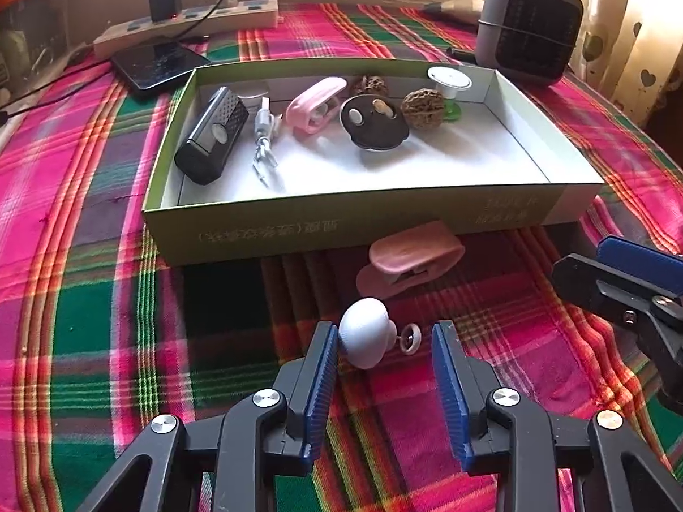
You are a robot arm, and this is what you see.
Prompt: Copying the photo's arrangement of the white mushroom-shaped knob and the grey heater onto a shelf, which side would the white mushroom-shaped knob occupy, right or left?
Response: left

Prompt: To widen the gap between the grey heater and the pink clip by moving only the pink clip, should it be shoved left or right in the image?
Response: left

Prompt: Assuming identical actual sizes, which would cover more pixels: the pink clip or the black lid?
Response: the pink clip

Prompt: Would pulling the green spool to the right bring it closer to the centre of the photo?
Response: no

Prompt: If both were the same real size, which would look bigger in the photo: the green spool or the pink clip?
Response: the pink clip

